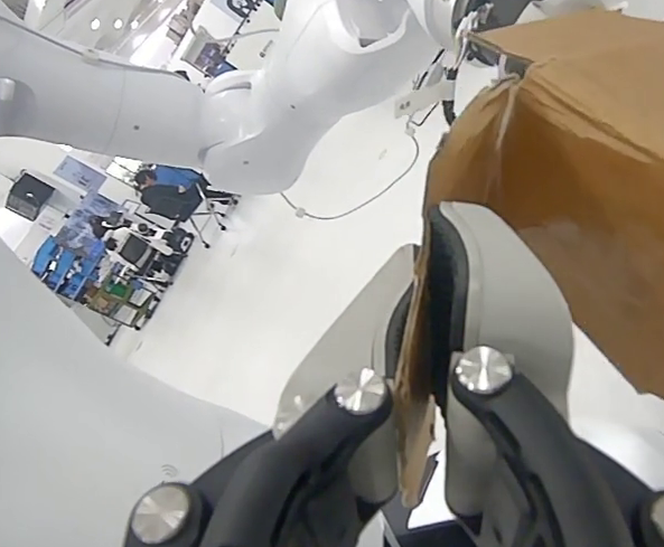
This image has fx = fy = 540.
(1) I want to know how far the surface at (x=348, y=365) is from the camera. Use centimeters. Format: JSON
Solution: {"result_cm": 9.7}
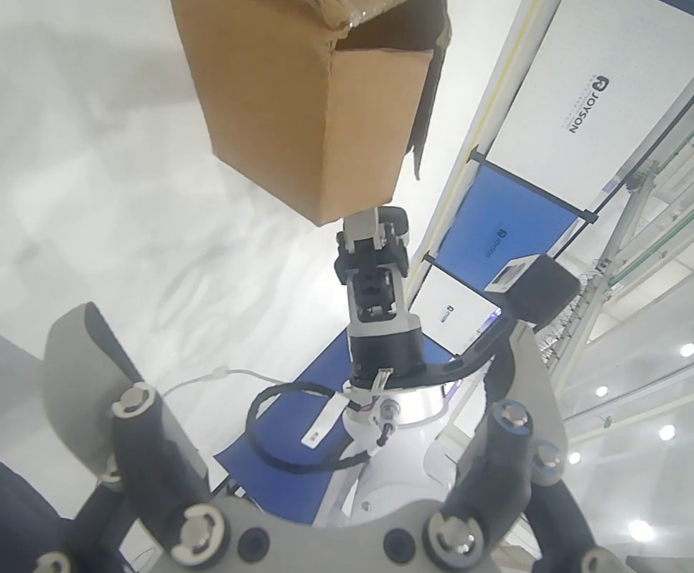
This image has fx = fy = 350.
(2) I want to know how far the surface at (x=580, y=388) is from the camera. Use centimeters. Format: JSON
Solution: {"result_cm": 563.4}
